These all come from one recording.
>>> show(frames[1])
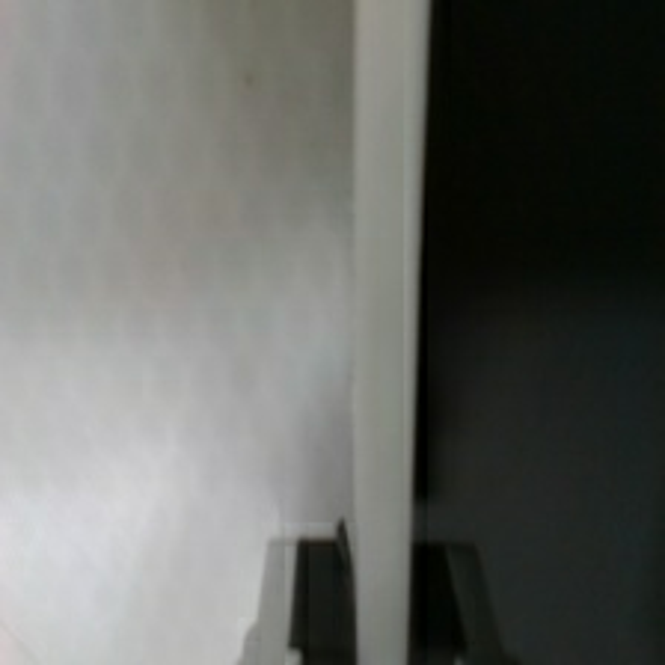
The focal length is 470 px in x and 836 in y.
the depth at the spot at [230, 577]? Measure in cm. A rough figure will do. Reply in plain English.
Seen from the camera, the spot at [230, 577] lies at a depth of 16 cm.
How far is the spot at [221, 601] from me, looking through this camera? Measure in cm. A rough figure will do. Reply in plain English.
From where the picture was taken, the spot at [221, 601] is about 16 cm away.
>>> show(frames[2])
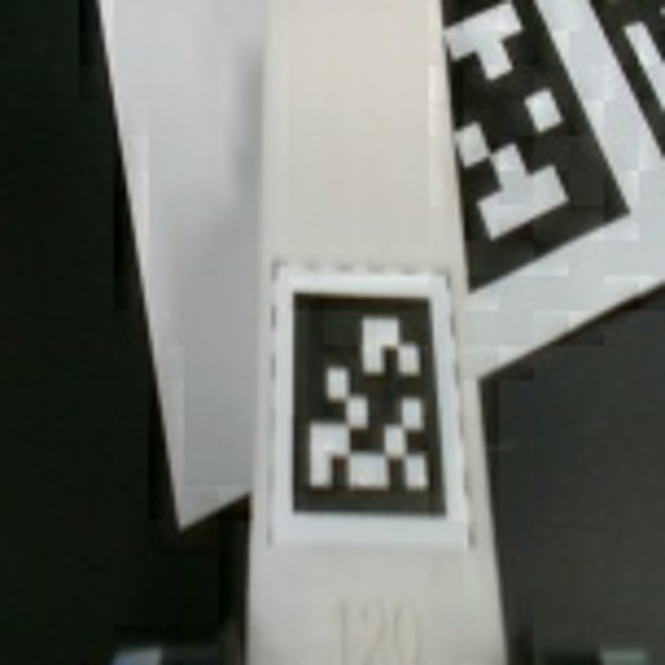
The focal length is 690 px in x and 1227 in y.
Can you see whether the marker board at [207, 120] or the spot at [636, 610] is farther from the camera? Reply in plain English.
Of the marker board at [207, 120] and the spot at [636, 610], the one sitting further away is the marker board at [207, 120].
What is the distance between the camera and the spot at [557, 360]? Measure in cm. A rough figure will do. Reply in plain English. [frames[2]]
The depth of the spot at [557, 360] is 13 cm.
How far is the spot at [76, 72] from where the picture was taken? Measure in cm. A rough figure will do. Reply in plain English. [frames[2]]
From where the picture was taken, the spot at [76, 72] is about 15 cm away.
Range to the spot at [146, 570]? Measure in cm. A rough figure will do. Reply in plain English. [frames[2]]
The spot at [146, 570] sits 11 cm from the camera.
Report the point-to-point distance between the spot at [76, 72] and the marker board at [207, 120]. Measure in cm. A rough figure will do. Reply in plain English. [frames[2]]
The distance from the spot at [76, 72] to the marker board at [207, 120] is 3 cm.
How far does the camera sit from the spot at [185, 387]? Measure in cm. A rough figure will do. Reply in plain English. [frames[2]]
The distance from the camera to the spot at [185, 387] comes out to 12 cm.
